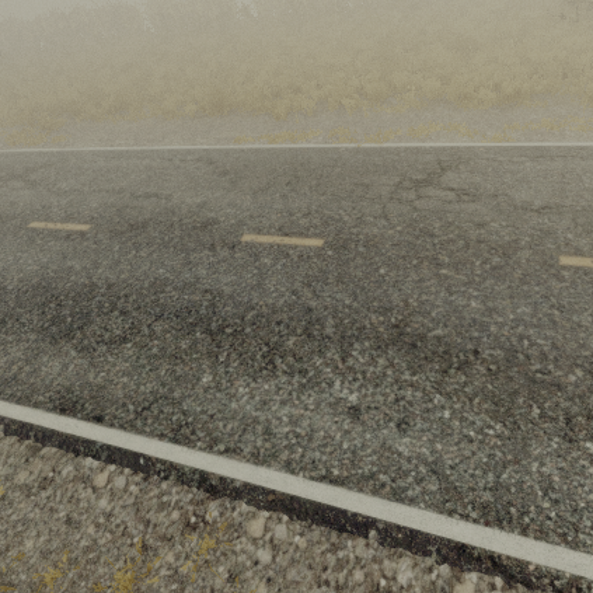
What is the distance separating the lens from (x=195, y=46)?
18.1 metres

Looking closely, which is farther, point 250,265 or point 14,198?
point 14,198

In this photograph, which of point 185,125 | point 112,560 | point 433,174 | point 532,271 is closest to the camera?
point 112,560

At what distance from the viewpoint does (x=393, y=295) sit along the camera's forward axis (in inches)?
239

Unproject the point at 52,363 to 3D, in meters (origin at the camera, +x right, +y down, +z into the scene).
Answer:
(-3.39, 0.90, 6.78)

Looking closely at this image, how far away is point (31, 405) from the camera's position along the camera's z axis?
6.35 meters

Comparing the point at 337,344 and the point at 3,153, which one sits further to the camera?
the point at 3,153

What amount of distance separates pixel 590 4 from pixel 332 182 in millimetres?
12613

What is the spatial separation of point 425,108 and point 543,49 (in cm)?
420

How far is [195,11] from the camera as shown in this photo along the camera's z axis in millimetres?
21601

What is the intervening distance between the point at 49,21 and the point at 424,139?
2878 cm

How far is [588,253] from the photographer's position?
5.76 meters

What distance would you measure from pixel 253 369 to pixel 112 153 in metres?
9.08

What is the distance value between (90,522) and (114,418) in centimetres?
112

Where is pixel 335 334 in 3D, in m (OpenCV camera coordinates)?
(0.53, 0.47, 5.85)

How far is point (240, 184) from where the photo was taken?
931cm

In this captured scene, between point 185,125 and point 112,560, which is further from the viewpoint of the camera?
point 185,125

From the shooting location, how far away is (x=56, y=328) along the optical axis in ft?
23.9

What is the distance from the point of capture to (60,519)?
17.4 ft

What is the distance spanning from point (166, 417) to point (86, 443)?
0.98m

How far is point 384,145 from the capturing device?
31.0 feet

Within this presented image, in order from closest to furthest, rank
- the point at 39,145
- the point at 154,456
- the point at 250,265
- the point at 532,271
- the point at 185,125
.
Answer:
the point at 154,456 → the point at 532,271 → the point at 250,265 → the point at 185,125 → the point at 39,145

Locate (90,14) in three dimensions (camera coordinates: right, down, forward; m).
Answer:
(-12.04, -16.65, 26.17)
